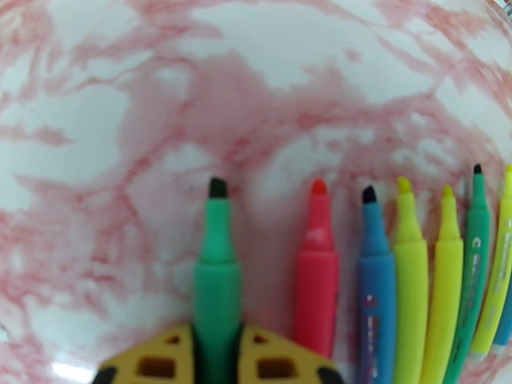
Going left to right through the image, is the green pen at (217, 276) the first of the blue pen at (377, 304) and the green pen at (217, 276) you would count? yes
If this photo were flipped left-to-right, would the blue pen at (377, 304) appear to the left or right of the green pen at (217, 276)? left
